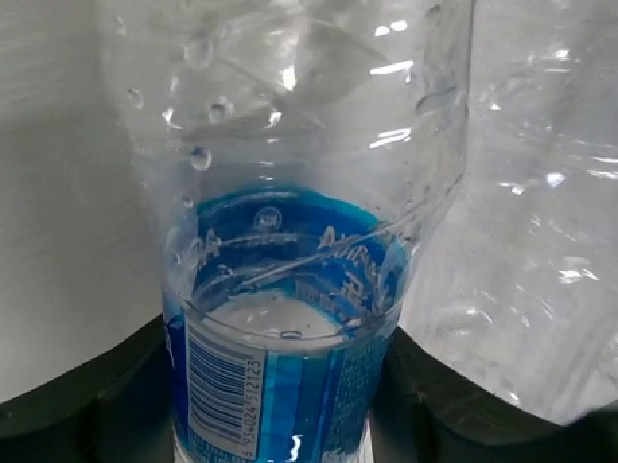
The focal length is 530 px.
Q1. How distant is the bottle at (313, 34) from the gripper fingertips (cm)? Number only.
A1. 7.6

